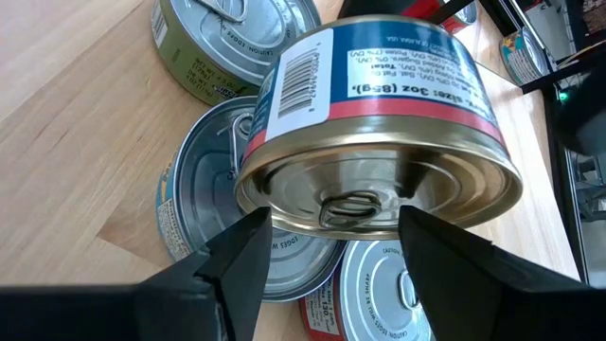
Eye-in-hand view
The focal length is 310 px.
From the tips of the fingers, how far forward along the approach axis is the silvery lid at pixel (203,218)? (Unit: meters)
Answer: 0.007
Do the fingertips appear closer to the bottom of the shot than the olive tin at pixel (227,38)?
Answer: Yes.
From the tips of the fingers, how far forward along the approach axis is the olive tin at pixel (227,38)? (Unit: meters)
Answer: 0.058
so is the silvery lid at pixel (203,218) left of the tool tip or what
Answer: Yes.
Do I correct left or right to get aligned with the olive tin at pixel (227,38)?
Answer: left
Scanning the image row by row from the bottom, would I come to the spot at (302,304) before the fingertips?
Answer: Yes.
